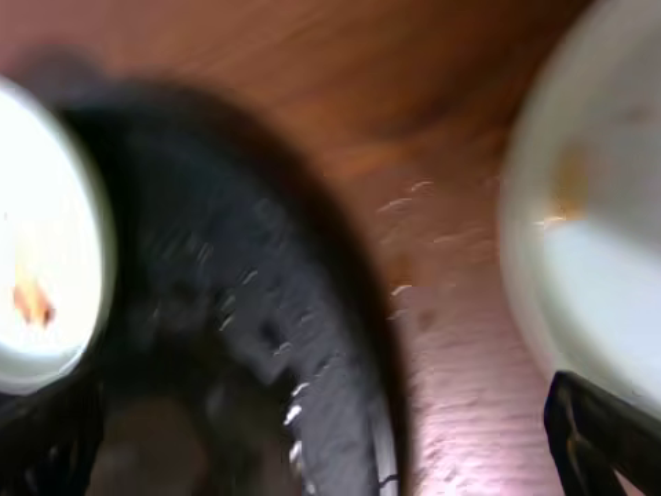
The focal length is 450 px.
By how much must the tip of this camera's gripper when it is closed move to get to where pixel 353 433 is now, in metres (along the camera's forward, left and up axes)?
(0.107, -0.013, -0.049)

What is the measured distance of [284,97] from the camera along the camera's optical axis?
21.2 cm

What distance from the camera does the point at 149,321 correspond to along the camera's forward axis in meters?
0.25

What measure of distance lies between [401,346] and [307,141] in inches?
4.02

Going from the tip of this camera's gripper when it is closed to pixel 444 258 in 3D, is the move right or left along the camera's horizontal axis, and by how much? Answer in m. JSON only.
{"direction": "right", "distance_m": 0.049}

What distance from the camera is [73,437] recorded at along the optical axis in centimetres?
8.4

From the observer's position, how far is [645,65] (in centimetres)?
15.3

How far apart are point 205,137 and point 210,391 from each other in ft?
0.44

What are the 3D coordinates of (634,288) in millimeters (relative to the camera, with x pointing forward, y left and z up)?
(155, -104, -14)

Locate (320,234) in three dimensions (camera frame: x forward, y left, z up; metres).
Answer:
(0.207, 0.005, 0.006)

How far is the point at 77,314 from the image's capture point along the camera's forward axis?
0.861 feet

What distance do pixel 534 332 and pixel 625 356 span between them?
0.03 metres

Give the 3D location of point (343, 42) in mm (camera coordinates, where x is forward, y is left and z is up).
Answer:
(199, -6, 92)

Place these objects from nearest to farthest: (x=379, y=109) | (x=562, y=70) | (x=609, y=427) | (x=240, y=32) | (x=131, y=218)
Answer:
(x=609, y=427) < (x=562, y=70) < (x=379, y=109) < (x=240, y=32) < (x=131, y=218)

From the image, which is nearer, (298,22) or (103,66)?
(298,22)

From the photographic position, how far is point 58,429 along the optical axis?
0.260ft

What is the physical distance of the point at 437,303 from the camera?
18.7 cm

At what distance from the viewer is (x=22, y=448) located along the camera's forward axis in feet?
0.23

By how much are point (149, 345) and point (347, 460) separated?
0.423ft

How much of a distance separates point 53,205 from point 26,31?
0.13 m

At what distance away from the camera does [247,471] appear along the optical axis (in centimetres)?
22.8

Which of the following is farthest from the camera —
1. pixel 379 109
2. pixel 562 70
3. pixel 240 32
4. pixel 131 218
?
pixel 131 218

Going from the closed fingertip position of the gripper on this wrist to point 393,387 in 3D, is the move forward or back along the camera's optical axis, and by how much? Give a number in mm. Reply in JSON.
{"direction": "forward", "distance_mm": 101}

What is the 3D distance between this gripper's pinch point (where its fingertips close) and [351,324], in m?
0.10

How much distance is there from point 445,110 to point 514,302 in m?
0.08

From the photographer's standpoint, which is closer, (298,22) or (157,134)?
(298,22)

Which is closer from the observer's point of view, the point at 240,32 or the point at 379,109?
the point at 379,109
